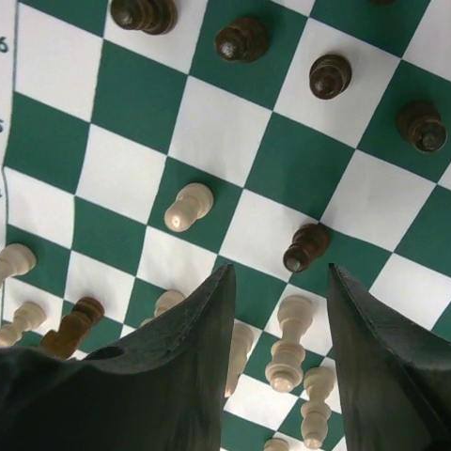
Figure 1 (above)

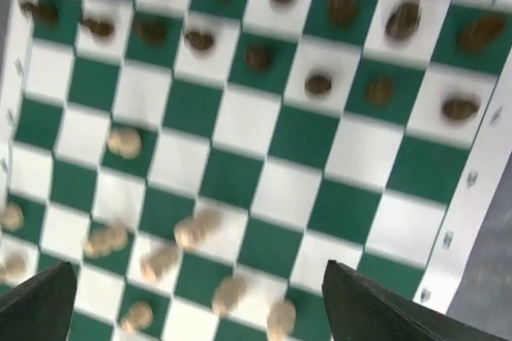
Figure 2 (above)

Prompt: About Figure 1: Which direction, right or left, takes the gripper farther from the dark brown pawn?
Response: Left

